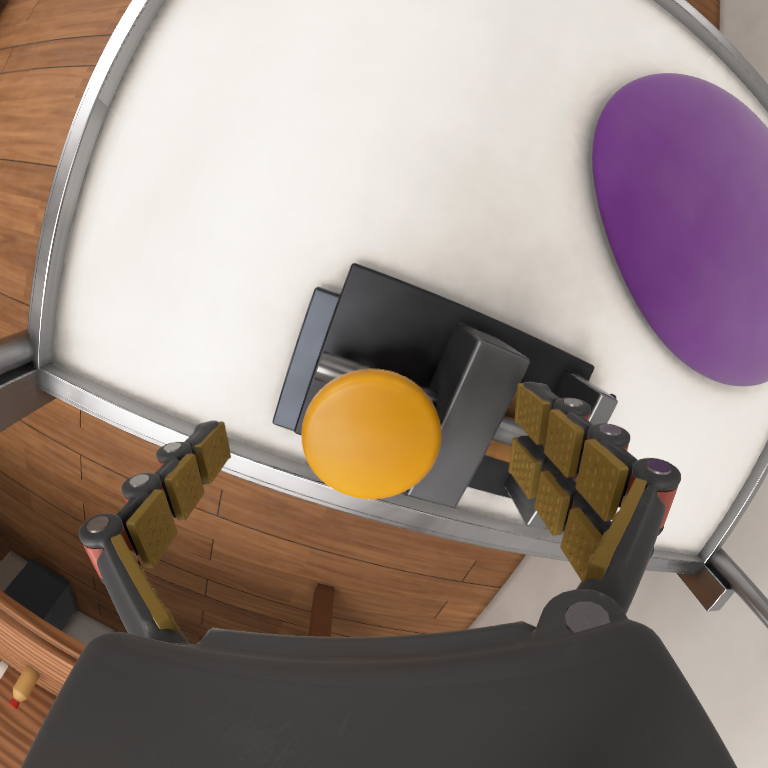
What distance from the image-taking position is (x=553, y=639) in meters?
0.04

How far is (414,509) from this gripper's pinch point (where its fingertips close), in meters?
0.11

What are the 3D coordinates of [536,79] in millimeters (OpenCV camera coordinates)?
(98, -195, 179)

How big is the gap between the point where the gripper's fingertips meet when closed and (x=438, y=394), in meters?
0.05

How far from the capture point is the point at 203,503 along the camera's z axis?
4.120 feet

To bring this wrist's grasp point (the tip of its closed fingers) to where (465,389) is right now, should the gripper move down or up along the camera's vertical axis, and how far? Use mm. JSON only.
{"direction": "up", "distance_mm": 20}

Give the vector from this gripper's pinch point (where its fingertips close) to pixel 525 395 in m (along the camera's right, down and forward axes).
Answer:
(0.065, -0.018, -0.013)

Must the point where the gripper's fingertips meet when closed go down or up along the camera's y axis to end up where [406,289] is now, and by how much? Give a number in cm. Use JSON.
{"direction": "up", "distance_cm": 7.6}

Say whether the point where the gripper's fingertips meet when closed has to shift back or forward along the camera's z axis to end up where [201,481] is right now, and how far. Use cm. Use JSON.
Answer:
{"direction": "back", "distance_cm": 3.1}

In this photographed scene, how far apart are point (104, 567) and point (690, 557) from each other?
50.9 cm

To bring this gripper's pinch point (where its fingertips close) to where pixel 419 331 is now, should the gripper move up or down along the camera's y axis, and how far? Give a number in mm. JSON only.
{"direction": "up", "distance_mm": 53}

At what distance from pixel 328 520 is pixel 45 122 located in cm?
183.8

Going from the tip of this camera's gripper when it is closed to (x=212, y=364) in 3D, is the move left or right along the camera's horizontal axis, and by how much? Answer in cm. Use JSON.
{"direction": "left", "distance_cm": 10.4}

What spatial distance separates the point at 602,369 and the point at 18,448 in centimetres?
204.3

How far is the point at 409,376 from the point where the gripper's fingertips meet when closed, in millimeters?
68

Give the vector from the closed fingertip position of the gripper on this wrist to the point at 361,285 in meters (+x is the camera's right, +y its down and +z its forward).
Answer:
(-0.006, -0.077, 0.041)

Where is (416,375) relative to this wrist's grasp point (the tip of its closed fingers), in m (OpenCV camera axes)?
(0.025, -0.028, 0.059)

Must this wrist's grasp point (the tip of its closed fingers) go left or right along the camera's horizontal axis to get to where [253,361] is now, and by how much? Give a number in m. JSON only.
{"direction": "left", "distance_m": 0.075}

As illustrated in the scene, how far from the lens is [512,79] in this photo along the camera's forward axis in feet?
0.59

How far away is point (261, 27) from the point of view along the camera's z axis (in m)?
0.16
